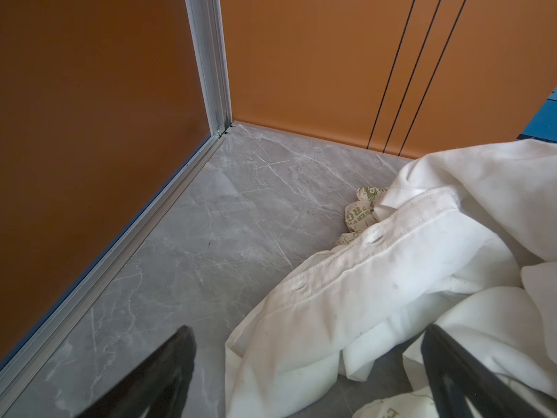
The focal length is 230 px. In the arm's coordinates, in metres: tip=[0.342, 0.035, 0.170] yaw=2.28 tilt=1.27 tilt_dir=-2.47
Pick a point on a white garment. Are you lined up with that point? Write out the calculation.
White garment: at (418, 271)
Spot straight below the gripper: (289, 401)
Offset right in the picture ~ 0.089 m
Offset up in the picture ~ 0.062 m
Picture right, in the arm's axes = (cos(yaw), sin(yaw)) = (cos(2.28), sin(2.28)) = (-0.651, 0.759)
Picture up, in the arm's axes = (-sin(yaw), cos(yaw)) = (-0.759, -0.651)
Move = offset right * picture right + offset up * picture up = 0.089 * (-0.651, 0.759) + 0.062 * (-0.759, -0.651) = (-0.105, 0.027) m
New position = tip + move = (0.342, 0.035) + (-0.105, 0.027) = (0.237, 0.062) m
Distance to move = sqrt((-0.105)**2 + 0.027**2) = 0.108 m
Lined up (within 0.02 m)? 0.108 >= 0.02, so no
